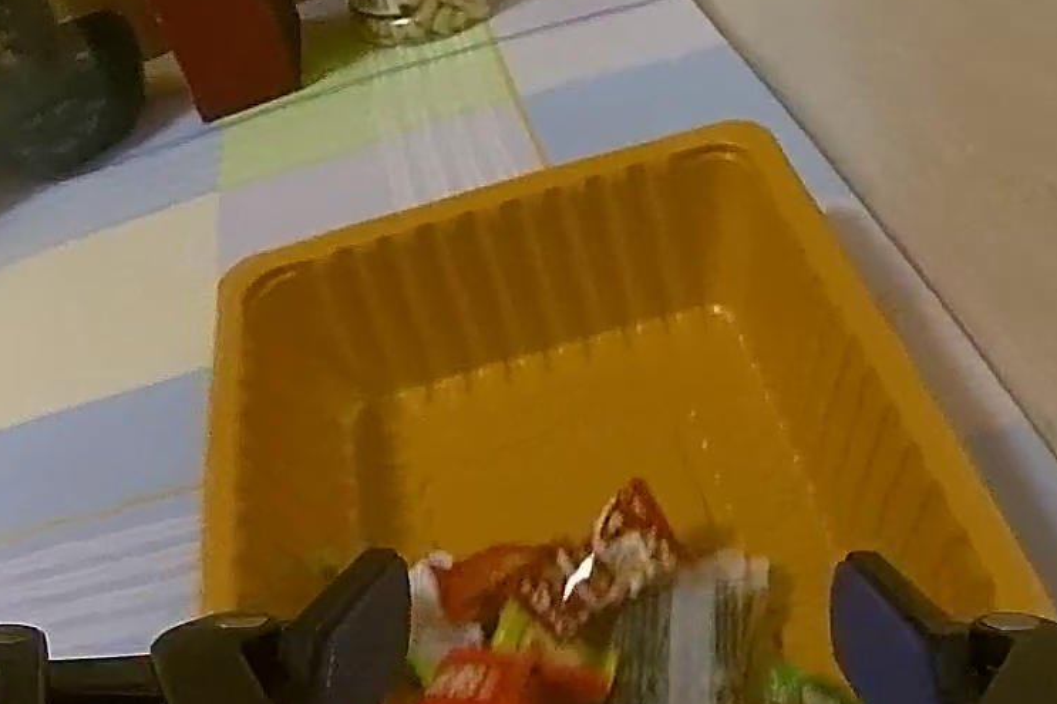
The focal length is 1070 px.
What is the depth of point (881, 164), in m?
0.436
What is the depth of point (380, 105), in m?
0.597
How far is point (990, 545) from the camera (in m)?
0.251
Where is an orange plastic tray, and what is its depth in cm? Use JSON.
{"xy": [453, 376], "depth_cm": 42.0}
